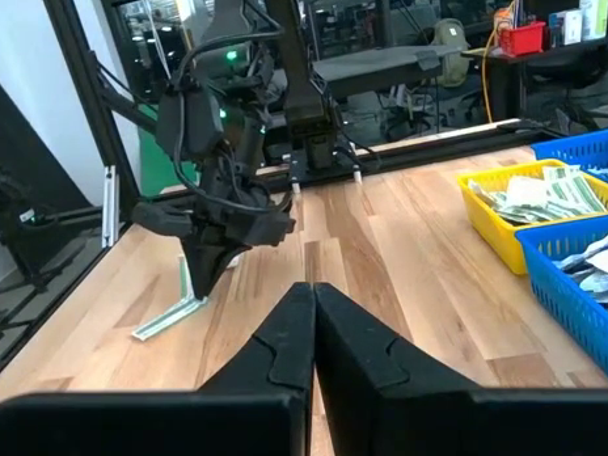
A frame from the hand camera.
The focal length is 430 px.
Does the spot at x=472, y=354 appear closer to the camera than the spot at x=579, y=68 in this picture?

Yes.

Along the viewing direction, how far away is the spot at x=583, y=312, in centimetres?

28.8 centimetres.

Which is the far one, the spot at x=285, y=302 or the spot at x=361, y=237?

The spot at x=361, y=237.

Is the separation between the spot at x=24, y=118 and the camera under 140 centimetres?

No.

I want to know how far the spot at x=498, y=241 is from the camera. (Unit: centimetres)

41.4 centimetres.

Roughly how far is the spot at x=498, y=241 from the spot at x=579, y=68 in the actual scene, in centimetres?

318.6 centimetres.

